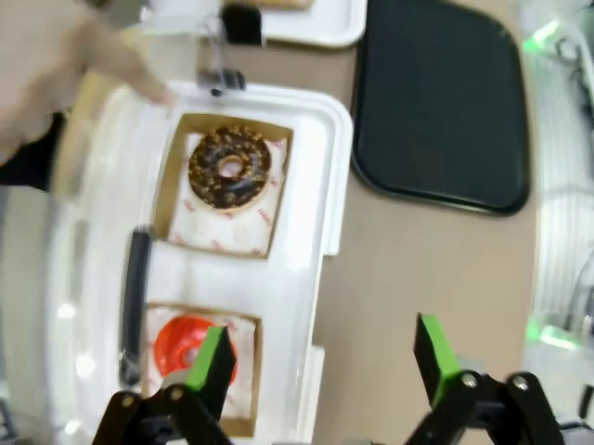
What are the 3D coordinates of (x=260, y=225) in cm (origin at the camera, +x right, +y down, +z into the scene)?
(-4.0, -0.2, 36.5)

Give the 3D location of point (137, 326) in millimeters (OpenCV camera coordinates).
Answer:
(-88, 55, 166)

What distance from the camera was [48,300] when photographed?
311mm

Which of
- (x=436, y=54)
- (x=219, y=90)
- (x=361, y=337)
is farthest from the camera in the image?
(x=436, y=54)

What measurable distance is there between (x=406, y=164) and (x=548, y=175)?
39.0 centimetres

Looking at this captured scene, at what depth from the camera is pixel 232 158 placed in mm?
345

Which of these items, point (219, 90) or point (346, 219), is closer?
point (219, 90)

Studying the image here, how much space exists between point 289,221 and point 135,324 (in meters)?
0.228

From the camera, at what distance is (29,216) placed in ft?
3.757

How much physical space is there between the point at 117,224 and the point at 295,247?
214 millimetres

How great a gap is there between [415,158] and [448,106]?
0.319ft

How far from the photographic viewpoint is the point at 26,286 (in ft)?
3.571

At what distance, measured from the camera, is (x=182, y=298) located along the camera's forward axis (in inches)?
14.15

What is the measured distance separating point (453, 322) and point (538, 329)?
1.063ft

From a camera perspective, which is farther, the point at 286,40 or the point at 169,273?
the point at 286,40

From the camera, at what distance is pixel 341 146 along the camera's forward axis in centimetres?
36.4

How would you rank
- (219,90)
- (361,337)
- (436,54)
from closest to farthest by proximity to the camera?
(219,90), (361,337), (436,54)

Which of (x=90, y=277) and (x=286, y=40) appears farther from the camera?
(x=286, y=40)

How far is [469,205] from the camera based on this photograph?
387 millimetres

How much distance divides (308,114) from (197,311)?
0.251 metres

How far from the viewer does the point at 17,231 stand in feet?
3.716

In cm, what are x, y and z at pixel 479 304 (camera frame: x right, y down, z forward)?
(23.3, 9.8, 37.9)

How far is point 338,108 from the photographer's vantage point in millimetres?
364
